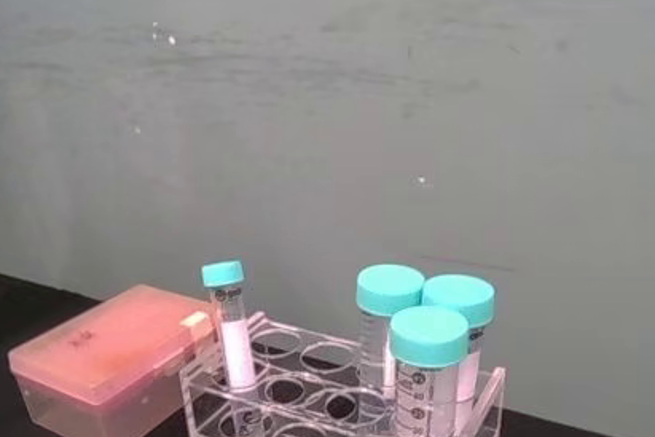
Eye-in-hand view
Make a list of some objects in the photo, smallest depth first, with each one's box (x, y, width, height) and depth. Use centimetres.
- centrifuge tube: [422, 274, 74, 163], 29.0 cm
- centrifuge tube: [355, 265, 69, 134], 30.2 cm

